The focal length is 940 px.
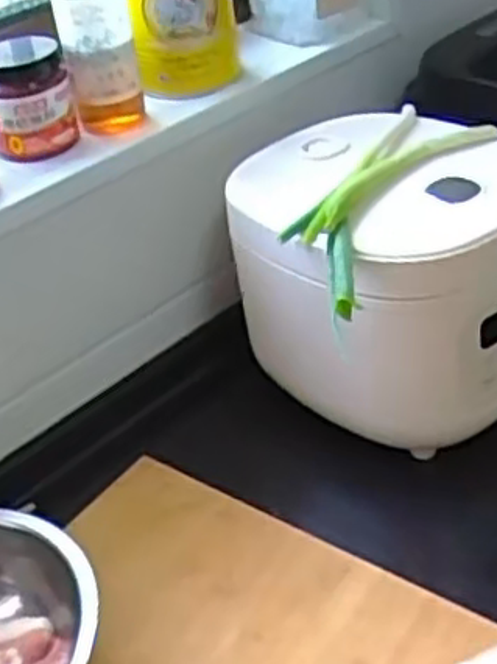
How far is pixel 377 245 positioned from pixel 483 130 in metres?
0.174

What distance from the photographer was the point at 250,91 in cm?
81.4

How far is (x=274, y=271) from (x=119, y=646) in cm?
26.9

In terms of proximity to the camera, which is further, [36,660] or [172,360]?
[172,360]

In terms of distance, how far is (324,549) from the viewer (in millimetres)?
666

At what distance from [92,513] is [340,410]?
197 millimetres

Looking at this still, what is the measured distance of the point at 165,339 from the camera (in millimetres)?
844

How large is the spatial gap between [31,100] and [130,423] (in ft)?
0.975

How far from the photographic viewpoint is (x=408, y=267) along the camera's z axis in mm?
623

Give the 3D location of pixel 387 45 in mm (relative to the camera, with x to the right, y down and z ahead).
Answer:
(138, -284, 905)

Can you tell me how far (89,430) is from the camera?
32.37 inches

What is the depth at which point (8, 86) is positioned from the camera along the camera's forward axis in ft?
2.331

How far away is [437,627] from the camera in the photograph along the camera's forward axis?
2.004ft

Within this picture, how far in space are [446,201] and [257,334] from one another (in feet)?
0.649

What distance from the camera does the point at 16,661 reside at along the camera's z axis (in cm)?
60.9

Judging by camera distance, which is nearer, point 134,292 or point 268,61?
point 134,292

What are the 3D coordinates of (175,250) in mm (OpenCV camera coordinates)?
(-64, -72, 817)

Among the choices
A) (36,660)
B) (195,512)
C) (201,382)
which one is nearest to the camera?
(36,660)

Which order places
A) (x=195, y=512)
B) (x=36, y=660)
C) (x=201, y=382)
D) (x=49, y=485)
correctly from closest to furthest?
(x=36, y=660)
(x=195, y=512)
(x=49, y=485)
(x=201, y=382)

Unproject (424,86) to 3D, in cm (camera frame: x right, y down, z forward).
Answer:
(15.7, -21.8, 81.4)

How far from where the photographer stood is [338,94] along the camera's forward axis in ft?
2.889

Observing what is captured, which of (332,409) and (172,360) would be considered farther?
(172,360)

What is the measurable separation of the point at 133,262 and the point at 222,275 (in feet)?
0.327
